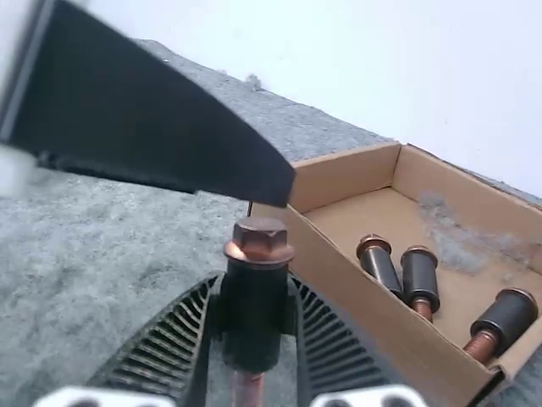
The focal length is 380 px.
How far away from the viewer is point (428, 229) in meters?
0.267

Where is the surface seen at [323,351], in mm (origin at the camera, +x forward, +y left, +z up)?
(89, -13, -35)

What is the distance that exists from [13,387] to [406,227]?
0.233 m

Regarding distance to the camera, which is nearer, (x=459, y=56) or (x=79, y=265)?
(x=79, y=265)

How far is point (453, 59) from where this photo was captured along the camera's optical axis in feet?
1.143

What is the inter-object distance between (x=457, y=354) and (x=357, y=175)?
0.159 metres

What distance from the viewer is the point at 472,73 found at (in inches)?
13.59

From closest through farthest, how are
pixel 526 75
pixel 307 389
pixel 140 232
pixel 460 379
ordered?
1. pixel 307 389
2. pixel 460 379
3. pixel 140 232
4. pixel 526 75

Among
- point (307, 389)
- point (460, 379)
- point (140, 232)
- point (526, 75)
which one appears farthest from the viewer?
point (526, 75)

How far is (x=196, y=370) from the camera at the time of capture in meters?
0.086

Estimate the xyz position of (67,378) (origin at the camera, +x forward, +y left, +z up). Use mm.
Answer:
(144, 75, -67)

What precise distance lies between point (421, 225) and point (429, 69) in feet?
0.571

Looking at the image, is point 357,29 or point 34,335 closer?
point 34,335

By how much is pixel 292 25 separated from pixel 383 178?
8.58 inches

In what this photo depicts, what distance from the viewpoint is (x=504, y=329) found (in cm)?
18.0

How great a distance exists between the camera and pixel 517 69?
1.067 ft

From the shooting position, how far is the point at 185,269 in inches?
7.89

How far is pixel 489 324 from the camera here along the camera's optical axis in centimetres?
18.2

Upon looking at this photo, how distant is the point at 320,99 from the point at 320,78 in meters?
0.024

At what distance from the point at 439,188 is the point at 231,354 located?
224 mm

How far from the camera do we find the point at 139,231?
216 millimetres

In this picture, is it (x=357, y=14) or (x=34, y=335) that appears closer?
(x=34, y=335)

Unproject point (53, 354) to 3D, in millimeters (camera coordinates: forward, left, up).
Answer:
(151, 84, -60)
